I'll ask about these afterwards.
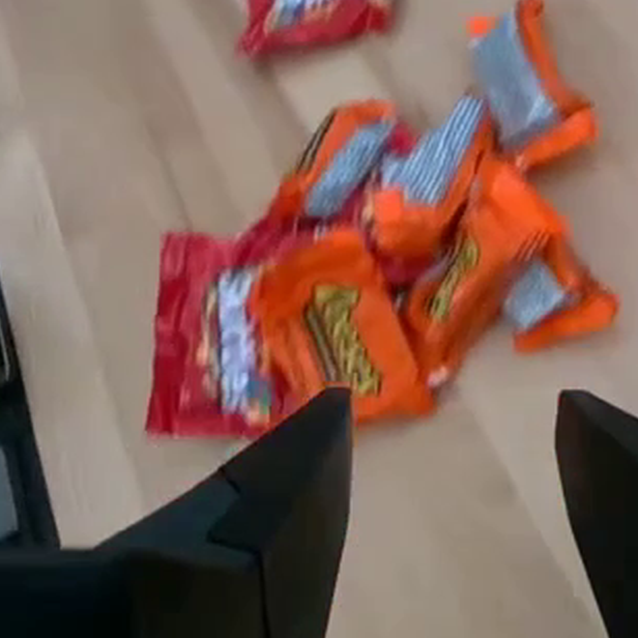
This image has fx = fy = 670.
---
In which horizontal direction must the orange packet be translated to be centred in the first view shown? Left
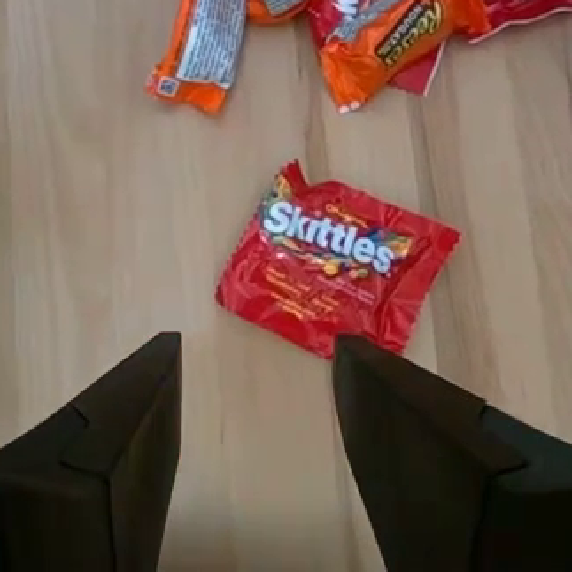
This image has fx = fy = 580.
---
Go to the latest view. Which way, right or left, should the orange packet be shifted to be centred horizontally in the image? Left
